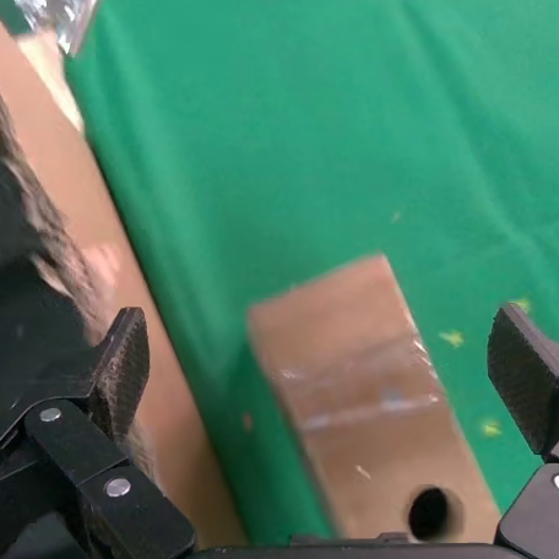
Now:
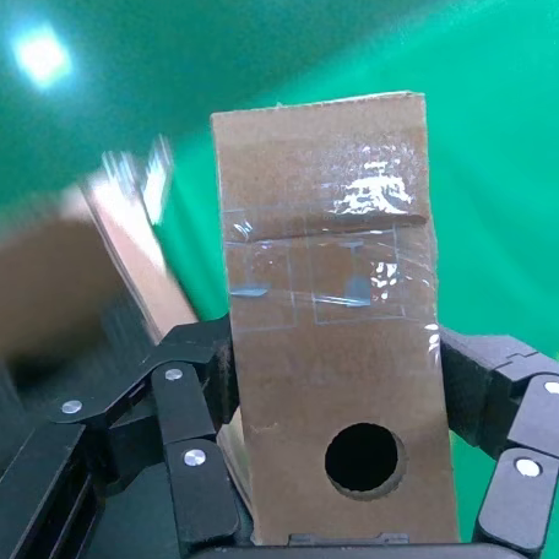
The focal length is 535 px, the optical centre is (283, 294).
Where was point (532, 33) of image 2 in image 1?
out of view
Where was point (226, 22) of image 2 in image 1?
out of view
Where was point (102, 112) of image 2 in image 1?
out of view
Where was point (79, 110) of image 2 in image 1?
out of view
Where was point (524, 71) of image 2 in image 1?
out of view
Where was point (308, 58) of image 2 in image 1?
out of view
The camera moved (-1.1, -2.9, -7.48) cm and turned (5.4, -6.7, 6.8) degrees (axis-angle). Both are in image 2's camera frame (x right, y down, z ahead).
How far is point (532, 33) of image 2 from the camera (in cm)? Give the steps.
Match in image 1: out of view, so can't triangulate
Depth ≈ 51.6 cm
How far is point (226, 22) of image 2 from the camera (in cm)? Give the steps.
Match in image 1: out of view, so can't triangulate
Depth ≈ 53.0 cm
